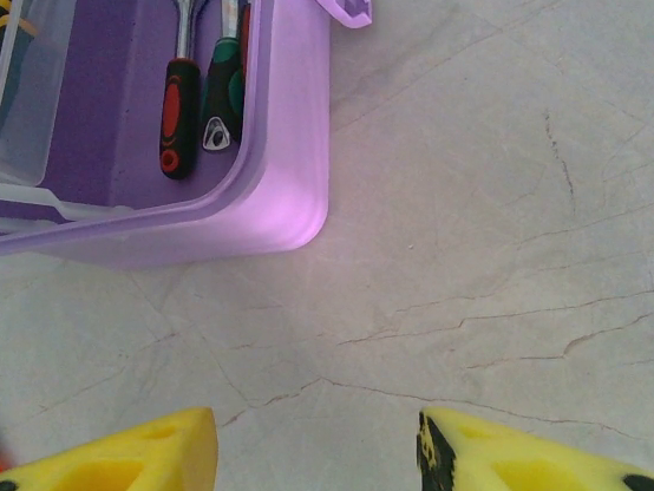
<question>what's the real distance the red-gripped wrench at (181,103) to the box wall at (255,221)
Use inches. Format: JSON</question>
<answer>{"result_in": 4.5}</answer>
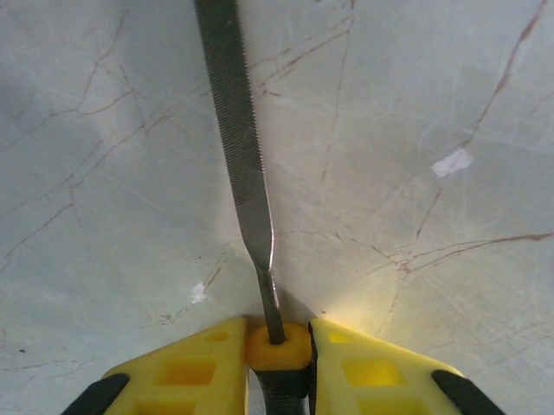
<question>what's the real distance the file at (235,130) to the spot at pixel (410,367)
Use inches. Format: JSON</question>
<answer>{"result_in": 2.3}</answer>
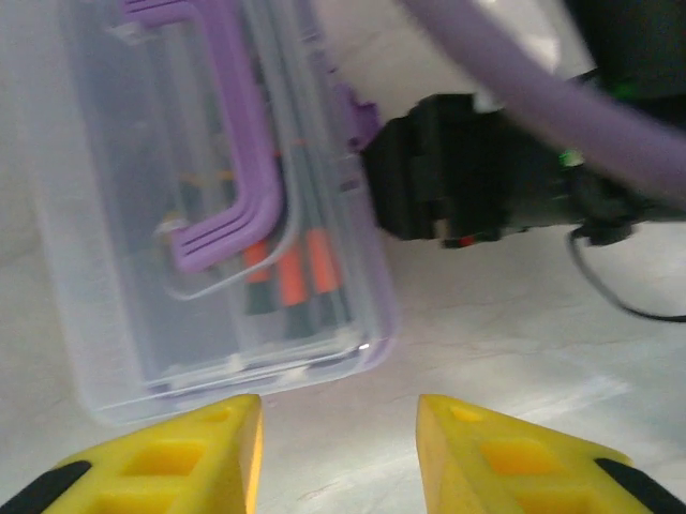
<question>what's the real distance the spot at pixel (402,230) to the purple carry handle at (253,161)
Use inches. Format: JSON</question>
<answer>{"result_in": 3.1}</answer>
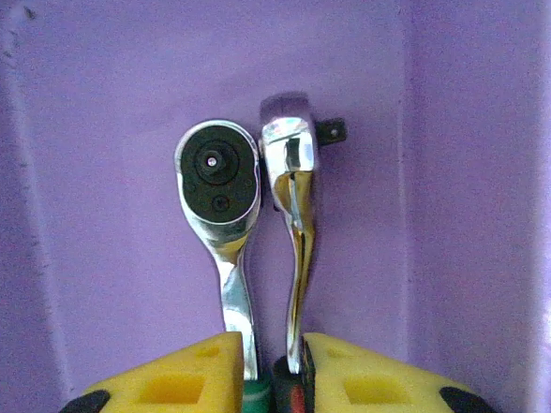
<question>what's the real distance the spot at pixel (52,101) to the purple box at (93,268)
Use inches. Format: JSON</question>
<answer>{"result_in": 2.6}</answer>
